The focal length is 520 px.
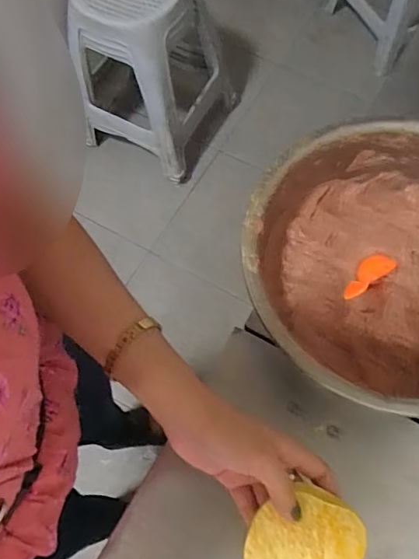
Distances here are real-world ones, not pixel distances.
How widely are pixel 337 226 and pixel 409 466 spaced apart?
0.821 ft

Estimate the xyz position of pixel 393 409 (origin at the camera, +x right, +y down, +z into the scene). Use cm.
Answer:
(14.7, 10.3, 40.8)

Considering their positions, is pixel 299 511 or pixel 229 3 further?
pixel 229 3

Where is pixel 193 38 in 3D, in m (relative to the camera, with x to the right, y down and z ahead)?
(-0.044, -0.666, 1.433)

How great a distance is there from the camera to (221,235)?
144.8 centimetres

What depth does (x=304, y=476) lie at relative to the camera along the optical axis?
390 mm

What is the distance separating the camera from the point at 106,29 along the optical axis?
3.862 feet

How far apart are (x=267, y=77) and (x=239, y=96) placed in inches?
6.78

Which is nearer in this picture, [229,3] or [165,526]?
[165,526]

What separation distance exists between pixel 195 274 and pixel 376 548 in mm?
1005

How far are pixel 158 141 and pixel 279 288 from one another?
0.987 metres

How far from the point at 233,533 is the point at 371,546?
0.130 meters

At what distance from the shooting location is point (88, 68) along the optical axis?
54.05 inches

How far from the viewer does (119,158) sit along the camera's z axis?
1.590m

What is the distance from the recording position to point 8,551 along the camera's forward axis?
0.389 meters

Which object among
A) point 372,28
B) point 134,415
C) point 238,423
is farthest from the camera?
point 372,28

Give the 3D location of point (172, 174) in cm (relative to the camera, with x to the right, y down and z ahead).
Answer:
(-10.5, -29.9, 147.8)

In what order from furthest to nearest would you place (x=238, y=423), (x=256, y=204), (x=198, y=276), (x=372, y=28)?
(x=372, y=28), (x=198, y=276), (x=256, y=204), (x=238, y=423)

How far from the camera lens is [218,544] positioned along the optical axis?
1.650ft

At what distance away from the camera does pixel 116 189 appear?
1.582 meters

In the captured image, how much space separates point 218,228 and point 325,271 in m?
0.965

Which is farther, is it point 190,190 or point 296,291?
point 190,190

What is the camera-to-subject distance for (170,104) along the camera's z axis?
51.21 inches
